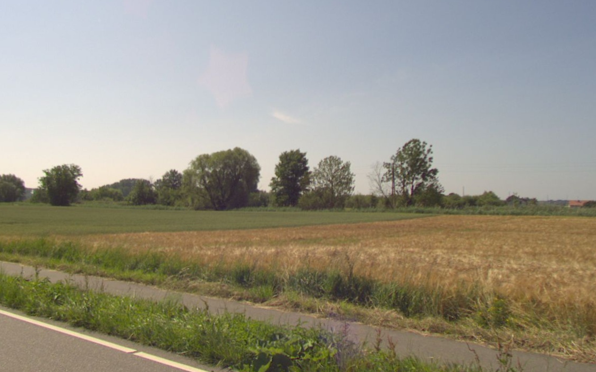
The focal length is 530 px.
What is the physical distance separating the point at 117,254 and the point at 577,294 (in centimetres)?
1036

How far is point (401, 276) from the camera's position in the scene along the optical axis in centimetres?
1002

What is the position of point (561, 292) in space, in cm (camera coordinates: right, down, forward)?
(398, 159, 885)

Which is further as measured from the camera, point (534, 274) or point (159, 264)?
point (159, 264)

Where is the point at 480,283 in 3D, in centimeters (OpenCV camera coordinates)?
(293, 154, 922)

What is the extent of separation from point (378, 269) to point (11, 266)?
9.87m

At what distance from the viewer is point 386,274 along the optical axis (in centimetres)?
1002

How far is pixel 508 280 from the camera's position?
9.59 metres

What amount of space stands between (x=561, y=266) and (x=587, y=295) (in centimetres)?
391

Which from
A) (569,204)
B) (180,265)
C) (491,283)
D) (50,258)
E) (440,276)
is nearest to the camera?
(491,283)

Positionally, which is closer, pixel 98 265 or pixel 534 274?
pixel 534 274

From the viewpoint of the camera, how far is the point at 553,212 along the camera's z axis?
7830 cm

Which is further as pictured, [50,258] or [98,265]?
[50,258]

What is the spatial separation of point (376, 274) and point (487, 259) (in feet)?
14.3

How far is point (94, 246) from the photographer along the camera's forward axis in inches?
624

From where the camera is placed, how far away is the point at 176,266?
12.0 meters

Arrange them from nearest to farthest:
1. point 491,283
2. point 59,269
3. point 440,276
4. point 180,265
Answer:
point 491,283, point 440,276, point 180,265, point 59,269

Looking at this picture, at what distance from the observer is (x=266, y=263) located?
455 inches

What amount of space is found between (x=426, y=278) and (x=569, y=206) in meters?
85.7

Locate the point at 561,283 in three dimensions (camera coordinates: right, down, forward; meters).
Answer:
(4.24, 1.55, 9.44)

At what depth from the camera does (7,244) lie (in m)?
17.0

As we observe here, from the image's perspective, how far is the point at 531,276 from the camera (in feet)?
33.7

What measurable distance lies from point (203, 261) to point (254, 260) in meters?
1.18
